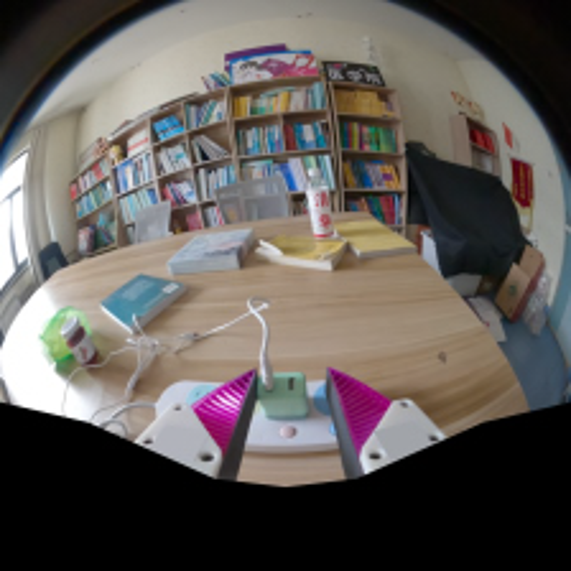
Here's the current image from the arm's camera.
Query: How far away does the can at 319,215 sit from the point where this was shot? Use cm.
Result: 57.0 cm from the camera.
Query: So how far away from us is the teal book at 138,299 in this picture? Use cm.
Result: Depth: 43.7 cm.
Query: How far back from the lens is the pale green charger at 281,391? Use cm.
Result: Maybe 16.6 cm.
